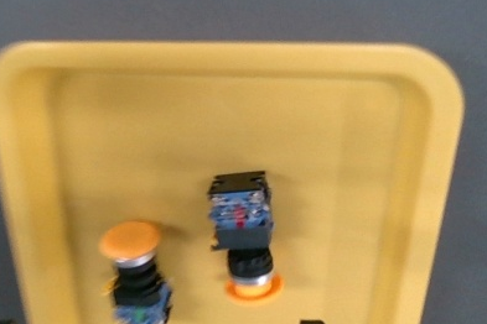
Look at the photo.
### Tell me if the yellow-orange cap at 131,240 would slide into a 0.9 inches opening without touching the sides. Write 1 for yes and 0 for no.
0

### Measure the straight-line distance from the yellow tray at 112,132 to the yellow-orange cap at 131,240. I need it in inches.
2.8 inches

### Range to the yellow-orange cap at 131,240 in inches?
12.4 inches

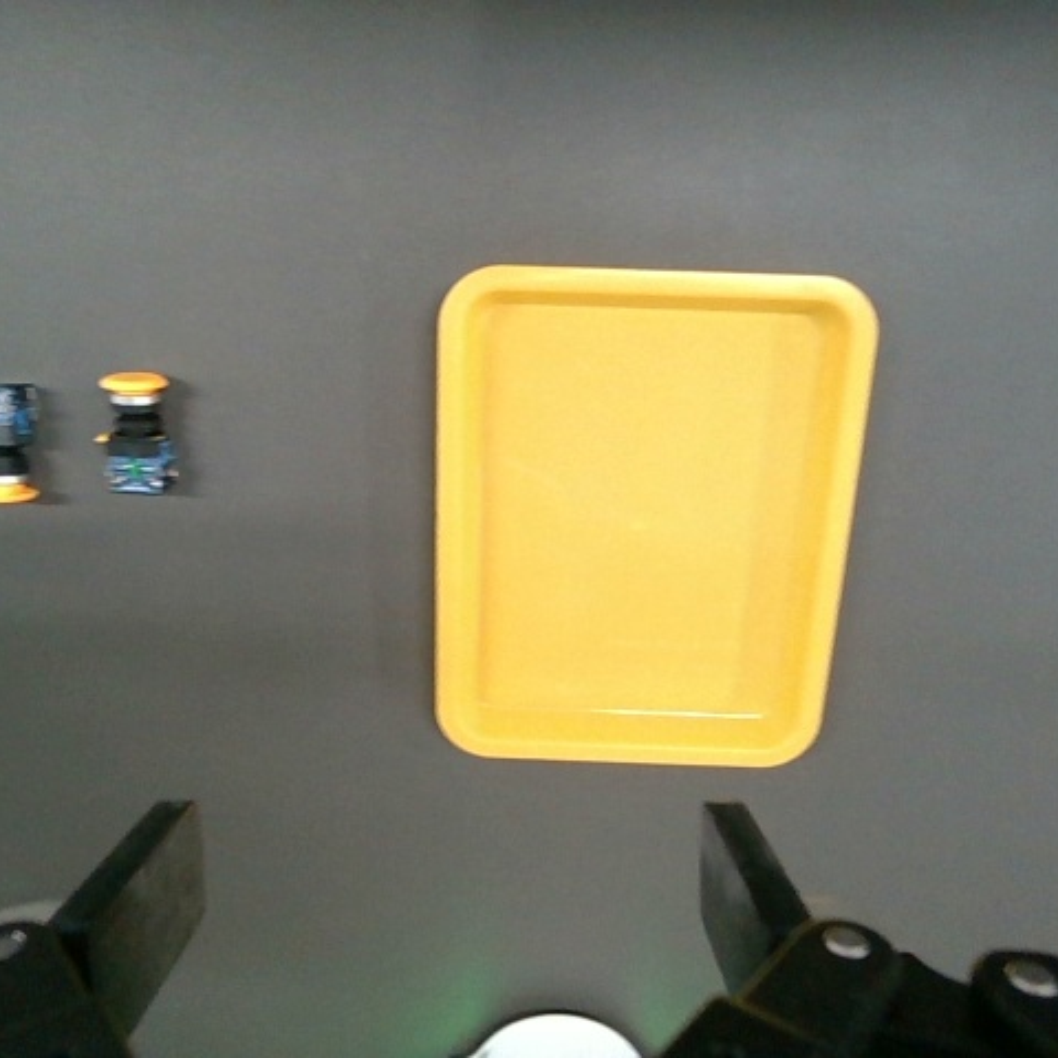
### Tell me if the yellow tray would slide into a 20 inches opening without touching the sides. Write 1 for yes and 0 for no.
1

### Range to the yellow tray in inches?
22.1 inches

